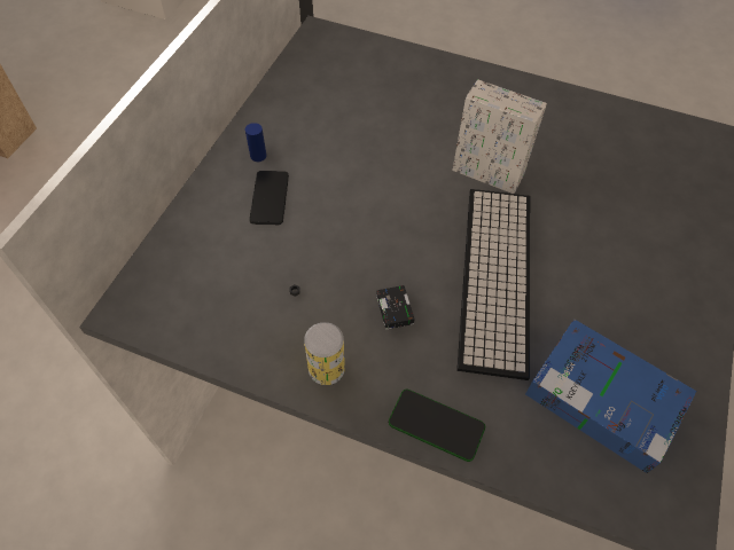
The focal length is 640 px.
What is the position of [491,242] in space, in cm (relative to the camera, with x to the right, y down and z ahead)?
(25.5, -6.7, 131.5)

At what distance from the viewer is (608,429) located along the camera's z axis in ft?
3.47

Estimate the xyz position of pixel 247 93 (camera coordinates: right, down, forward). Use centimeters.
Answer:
(-30.4, -46.1, 162.6)

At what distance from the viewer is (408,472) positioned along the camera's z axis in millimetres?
1957

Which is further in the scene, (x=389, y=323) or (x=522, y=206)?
(x=522, y=206)

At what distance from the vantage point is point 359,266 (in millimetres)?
1299

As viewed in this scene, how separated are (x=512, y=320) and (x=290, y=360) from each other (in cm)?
42.3

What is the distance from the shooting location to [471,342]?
1189 millimetres

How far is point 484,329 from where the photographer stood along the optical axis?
1.21m

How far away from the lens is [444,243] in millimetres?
1333

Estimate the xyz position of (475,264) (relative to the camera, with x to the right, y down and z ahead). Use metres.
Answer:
(0.217, -0.022, 1.285)

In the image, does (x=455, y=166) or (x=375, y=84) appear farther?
(x=375, y=84)

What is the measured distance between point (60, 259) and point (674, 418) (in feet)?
3.60

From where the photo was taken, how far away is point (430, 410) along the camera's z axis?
1123 mm

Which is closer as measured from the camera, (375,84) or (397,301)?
(397,301)

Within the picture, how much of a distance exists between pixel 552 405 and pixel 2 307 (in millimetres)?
1971

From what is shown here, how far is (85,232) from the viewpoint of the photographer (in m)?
1.19

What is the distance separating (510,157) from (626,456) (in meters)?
0.62

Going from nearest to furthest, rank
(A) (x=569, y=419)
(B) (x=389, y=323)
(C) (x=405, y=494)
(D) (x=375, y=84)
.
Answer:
1. (A) (x=569, y=419)
2. (B) (x=389, y=323)
3. (D) (x=375, y=84)
4. (C) (x=405, y=494)

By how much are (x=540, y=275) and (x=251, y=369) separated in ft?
1.97

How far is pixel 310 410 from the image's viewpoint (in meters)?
1.13

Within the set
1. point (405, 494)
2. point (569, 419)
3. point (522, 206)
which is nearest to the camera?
point (569, 419)

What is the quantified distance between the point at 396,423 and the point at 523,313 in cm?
32.9
